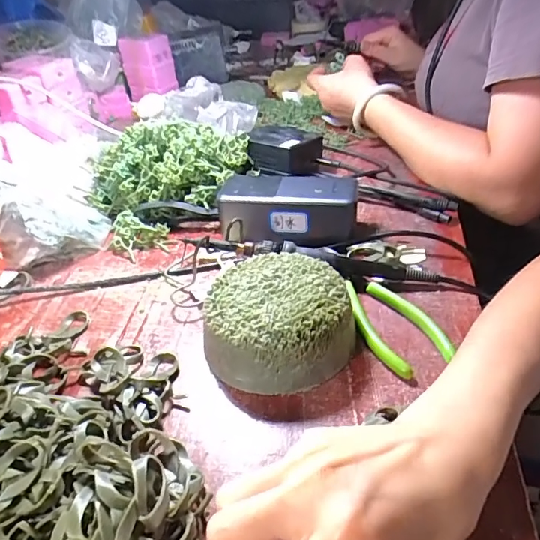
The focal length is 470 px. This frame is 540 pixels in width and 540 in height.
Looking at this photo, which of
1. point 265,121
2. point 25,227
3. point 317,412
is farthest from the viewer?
point 265,121

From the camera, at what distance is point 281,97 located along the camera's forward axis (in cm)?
75.4

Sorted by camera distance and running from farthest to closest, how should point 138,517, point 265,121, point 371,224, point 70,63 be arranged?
1. point 265,121
2. point 70,63
3. point 371,224
4. point 138,517

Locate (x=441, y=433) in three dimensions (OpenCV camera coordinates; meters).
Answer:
(0.077, 0.073, 0.212)

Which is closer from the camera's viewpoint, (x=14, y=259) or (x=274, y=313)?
(x=274, y=313)

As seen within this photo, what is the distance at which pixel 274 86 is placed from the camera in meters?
0.795

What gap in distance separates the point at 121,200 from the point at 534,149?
401 millimetres

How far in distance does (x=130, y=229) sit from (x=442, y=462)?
0.362 meters

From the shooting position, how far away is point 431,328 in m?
0.346

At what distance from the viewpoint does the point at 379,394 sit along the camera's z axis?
12.24 inches

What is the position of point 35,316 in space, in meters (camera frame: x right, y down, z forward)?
(-0.199, 0.039, 0.402)

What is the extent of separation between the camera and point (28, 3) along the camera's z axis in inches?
30.50

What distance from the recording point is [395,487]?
18.5cm

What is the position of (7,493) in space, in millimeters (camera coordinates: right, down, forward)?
(-122, 104, 221)

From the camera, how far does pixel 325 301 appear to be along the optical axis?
323 mm

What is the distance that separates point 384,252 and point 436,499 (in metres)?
0.256

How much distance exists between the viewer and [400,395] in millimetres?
309

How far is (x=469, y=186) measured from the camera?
19.02 inches

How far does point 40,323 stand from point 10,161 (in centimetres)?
21.3

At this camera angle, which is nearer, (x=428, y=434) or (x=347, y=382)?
(x=428, y=434)

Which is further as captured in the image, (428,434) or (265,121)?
(265,121)

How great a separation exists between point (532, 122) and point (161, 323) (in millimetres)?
365

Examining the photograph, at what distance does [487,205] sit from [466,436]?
1.072 feet
